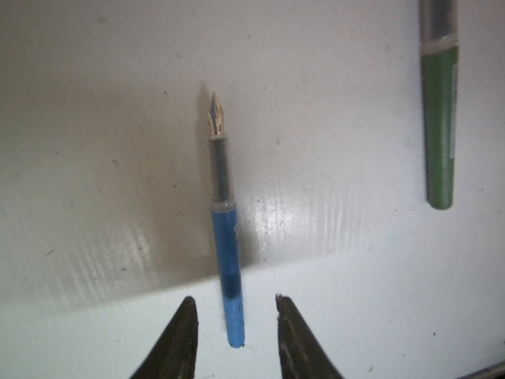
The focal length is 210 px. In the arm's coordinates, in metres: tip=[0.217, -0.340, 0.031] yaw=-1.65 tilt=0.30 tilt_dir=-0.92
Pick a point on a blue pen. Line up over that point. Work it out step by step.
Blue pen: pixel (225, 236)
Going straight down, the gripper lands at: (229, 283)
Gap right in the image: about -0.001 m
Gap up in the image: about 0.025 m
Image right, in the arm's axes = (cos(yaw), sin(yaw)) = (cos(-1.65), sin(-1.65)) = (-0.079, -0.997)
Image up, in the arm's axes = (-sin(yaw), cos(yaw)) = (0.997, -0.079)
Move = gap right * image right + gap up * image up = -0.001 * (-0.079, -0.997) + 0.025 * (0.997, -0.079) = (0.025, -0.001) m
Goal = tip + move = (0.217, -0.340) + (0.025, -0.001) = (0.242, -0.341) m
Distance to move = sqrt(0.025^2 + (-0.001)^2) = 0.025 m
Lined up before moving (within 0.02 m)? 0.025 >= 0.02, so no
